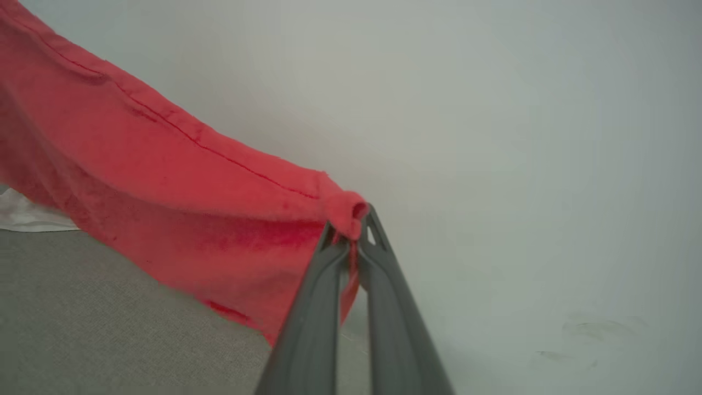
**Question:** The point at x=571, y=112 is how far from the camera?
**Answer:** The depth is 0.258 m.

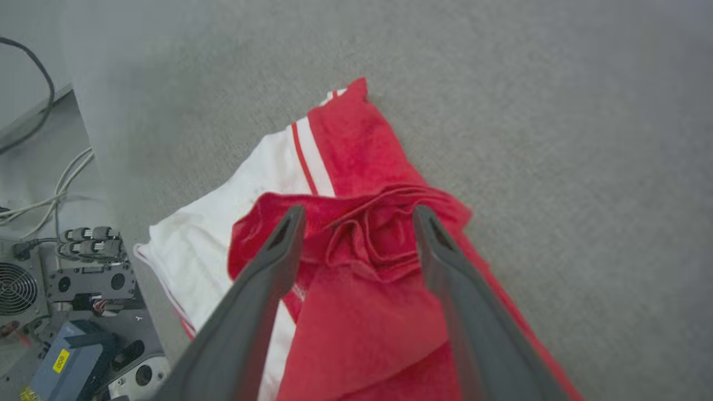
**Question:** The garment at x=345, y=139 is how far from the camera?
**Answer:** The depth is 0.174 m.

